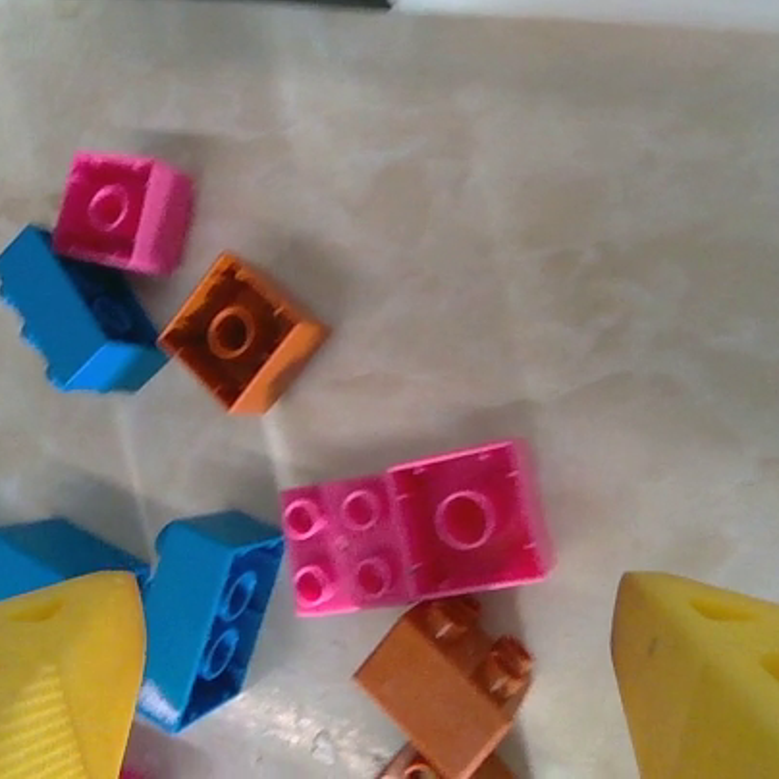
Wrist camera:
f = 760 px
Suppose the image were accidentally flipped horizontally. Would the orange brick at (442, 679) then show up to the left or right of the blue brick at (211, 616)? Answer in JSON.
=> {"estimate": "left"}
To place a cup beside the orange brick at (442, 679) on the side away from the blue brick at (211, 616), should it go right or left of the orange brick at (442, 679) in the image? Answer in JSON.
=> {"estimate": "right"}
